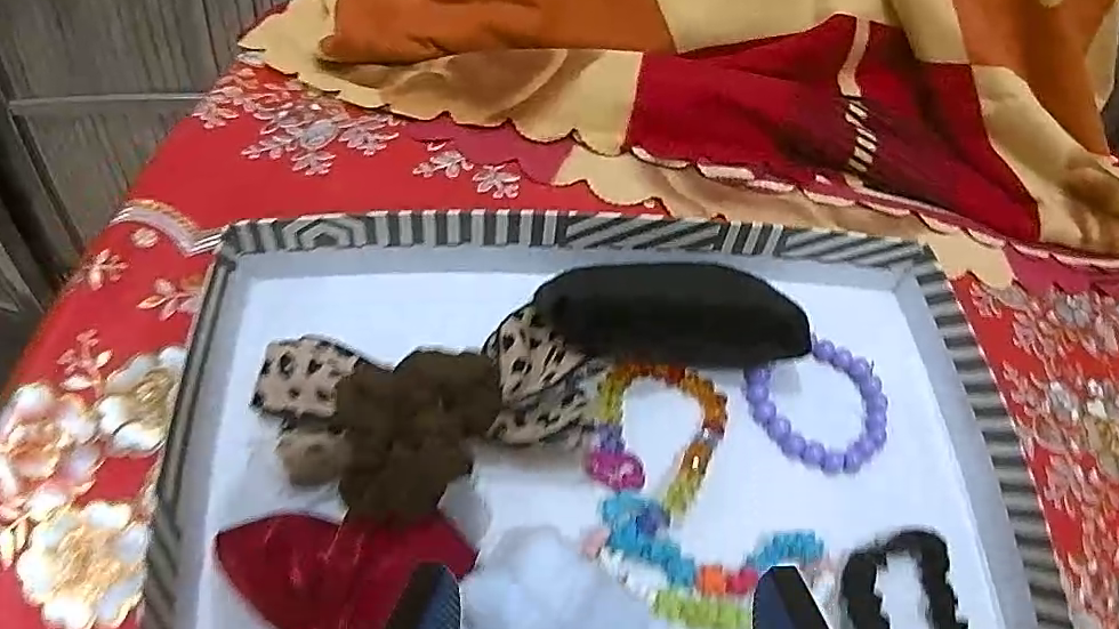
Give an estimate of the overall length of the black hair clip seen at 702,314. 4.2 inches
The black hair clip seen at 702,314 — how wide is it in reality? 1.6 inches
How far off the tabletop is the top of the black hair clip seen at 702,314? 1.7 inches
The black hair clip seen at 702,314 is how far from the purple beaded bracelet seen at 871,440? 3.7 inches
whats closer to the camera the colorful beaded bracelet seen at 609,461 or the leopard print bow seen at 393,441 The leopard print bow
